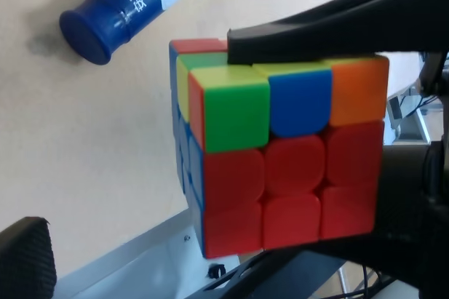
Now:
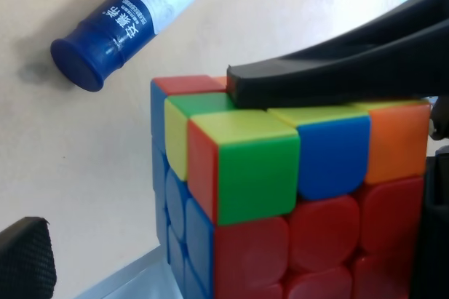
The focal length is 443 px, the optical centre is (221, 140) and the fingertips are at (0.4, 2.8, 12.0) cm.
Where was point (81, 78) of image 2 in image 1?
[88, 51]
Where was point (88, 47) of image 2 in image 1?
[96, 19]
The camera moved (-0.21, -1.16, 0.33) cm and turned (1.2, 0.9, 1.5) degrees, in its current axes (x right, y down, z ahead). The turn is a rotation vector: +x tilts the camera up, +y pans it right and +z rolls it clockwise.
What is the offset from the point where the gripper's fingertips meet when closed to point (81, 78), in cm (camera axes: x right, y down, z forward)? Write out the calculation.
In image 1: (88, 51)
Lens distortion: small
Without the rotation = (88, 51) rotated by (-1.2, -0.9, -1.5) degrees = (79, 64)
Shift in y = 64 − 78 = -14 px
Pixels from centre = 64 − 140 = -76 px
Depth = (focal length × move down − pixels from centre × move ahead) ÷ shift = (443 × (-1.16) − (-76) × 0.33) ÷ (-14) = (-513.88 − (-25.08)) ÷ (-14) = -488.8 ÷ (-14) = 34.9 cm
Right of the camera = (x − centre x) × depth ÷ focal length = (81 − 221) × 34.9 ÷ 443 = -11.0 cm
Down from the camera = (y − centre y) × depth ÷ focal length = (78 − 140) × 34.9 ÷ 443 = -4.9 cm
Offset = (right, down, depth) − fingertips = (-11.0, -4.9, 34.9) − (0.4, 2.8, 12.0) = (-11.4, -7.7, 22.9) cm
Between the fingers? no
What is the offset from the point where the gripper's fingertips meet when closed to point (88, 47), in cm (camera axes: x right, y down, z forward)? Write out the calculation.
In image 1: (96, 19)
Lens distortion: small
Without the rotation = (96, 19) rotated by (-1.2, -0.9, -1.5) degrees = (86, 32)
Shift in y = 32 − 47 = -15 px
Pixels from centre = 32 − 140 = -108 px
Depth = (focal length × move down − pixels from centre × move ahead) ÷ shift = (443 × (-1.16) − (-108) × 0.33) ÷ (-15) = (-513.88 − (-35.64)) ÷ (-15) = -478.24 ÷ (-15) = 31.9 cm
Right of the camera = (x − centre x) × depth ÷ focal length = (88 − 221) × 31.9 ÷ 443 = -9.6 cm
Down from the camera = (y − centre y) × depth ÷ focal length = (47 − 140) × 31.9 ÷ 443 = -6.7 cm
Offset = (right, down, depth) − fingertips = (-9.6, -6.7, 31.9) − (0.4, 2.8, 12.0) = (-10.0, -9.5, 19.9) cm
Between the fingers? no
